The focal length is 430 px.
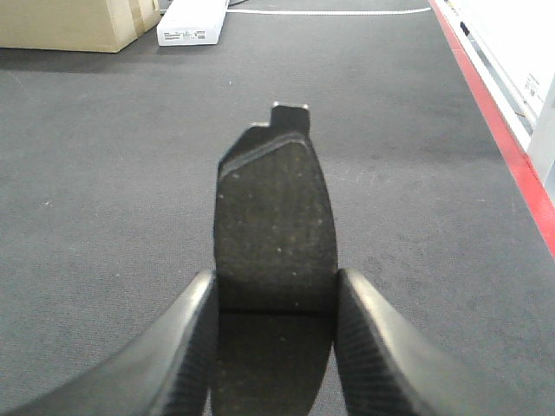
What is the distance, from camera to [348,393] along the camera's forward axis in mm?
107

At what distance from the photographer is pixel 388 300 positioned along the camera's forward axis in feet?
1.382

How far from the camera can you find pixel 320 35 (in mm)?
1049

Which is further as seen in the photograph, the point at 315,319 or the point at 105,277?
the point at 105,277

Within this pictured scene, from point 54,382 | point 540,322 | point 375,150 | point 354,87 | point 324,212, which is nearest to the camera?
point 324,212

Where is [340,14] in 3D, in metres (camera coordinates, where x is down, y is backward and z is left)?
(-0.492, -1.178, -0.170)

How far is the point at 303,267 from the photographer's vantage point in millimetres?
141

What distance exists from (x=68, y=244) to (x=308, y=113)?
0.449m

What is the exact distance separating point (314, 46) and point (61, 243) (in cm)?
71.6

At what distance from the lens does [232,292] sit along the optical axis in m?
0.139

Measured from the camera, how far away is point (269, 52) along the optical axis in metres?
0.973

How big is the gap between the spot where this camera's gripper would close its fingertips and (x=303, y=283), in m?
0.023

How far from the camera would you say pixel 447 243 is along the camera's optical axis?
0.480m

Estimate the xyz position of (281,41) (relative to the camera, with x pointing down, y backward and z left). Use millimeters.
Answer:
(-366, -1026, -8)

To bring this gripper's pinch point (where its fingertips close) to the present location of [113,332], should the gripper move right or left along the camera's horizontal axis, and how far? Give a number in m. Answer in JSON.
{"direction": "left", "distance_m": 0.153}

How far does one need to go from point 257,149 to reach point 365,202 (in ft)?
1.426

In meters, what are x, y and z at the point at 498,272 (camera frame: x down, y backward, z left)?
(0.080, -0.443, -0.225)

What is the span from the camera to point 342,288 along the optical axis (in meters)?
0.120

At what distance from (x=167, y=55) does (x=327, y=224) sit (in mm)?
930

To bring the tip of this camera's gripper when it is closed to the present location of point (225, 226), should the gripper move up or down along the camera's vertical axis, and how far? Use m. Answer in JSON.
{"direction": "up", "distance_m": 0.020}

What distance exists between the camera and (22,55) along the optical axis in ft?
3.296

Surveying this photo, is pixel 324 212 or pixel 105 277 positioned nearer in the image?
pixel 324 212

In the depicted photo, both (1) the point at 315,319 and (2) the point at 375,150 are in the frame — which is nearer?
(1) the point at 315,319

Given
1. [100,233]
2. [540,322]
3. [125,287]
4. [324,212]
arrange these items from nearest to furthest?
[324,212] < [540,322] < [125,287] < [100,233]

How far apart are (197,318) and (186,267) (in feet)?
1.263

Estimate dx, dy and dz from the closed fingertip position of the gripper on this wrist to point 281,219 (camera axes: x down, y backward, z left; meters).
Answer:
(-0.022, -0.018, -0.001)

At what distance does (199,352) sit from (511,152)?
641 millimetres
